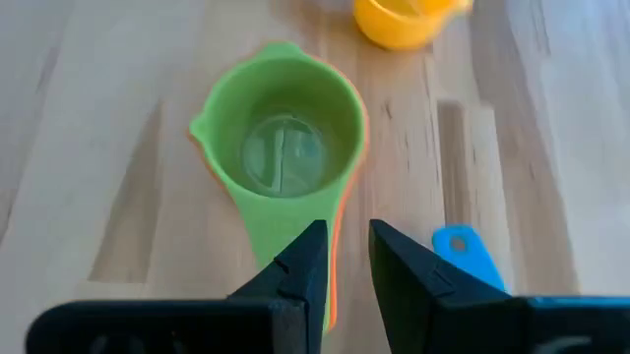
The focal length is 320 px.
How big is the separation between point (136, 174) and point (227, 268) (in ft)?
0.272

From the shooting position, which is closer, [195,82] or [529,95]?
[195,82]

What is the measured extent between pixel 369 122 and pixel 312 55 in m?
0.066

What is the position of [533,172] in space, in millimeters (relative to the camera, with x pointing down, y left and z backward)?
(-4, -150, -225)

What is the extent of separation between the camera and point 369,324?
0.616ft

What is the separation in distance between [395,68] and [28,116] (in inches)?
9.79

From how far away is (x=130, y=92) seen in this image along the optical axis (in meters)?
0.212

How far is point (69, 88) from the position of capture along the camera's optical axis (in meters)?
0.209

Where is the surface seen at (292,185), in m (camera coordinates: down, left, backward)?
(0.005, 0.018, -0.205)

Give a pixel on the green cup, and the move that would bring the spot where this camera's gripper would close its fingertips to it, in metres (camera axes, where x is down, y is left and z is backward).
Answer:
(286, 147), offset (-0.038, 0.034, -0.102)

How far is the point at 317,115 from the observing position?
0.207m

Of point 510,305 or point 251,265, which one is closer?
point 510,305

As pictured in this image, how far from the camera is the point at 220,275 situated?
0.613 ft

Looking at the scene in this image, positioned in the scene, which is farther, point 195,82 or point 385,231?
point 195,82

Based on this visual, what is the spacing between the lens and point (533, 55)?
10.00 inches

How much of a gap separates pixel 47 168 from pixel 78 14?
115 millimetres

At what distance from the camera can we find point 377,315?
0.622ft

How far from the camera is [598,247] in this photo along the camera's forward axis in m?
0.215
